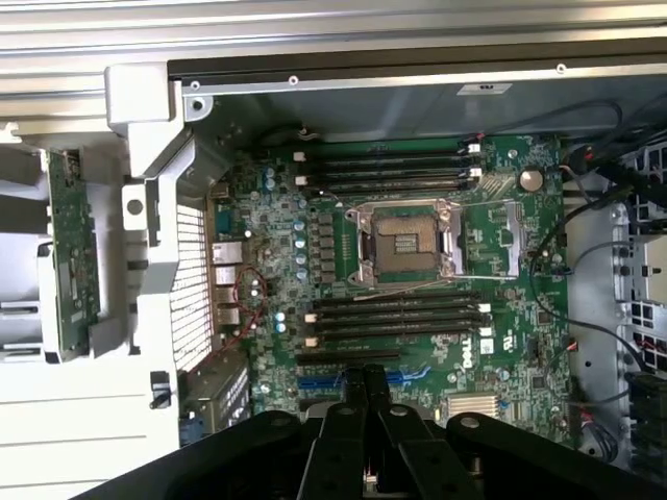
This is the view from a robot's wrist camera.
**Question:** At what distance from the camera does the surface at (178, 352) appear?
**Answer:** 8.7 inches

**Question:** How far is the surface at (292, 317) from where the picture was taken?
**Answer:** 14.1 inches

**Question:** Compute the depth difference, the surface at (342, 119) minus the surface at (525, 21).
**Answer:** -3.2 inches

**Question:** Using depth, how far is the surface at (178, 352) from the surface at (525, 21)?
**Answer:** 15.7 inches

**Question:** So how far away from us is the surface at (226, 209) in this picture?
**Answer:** 13.9 inches

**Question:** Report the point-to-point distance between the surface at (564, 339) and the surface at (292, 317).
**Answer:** 9.5 inches

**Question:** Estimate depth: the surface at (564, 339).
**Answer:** 14.2 inches

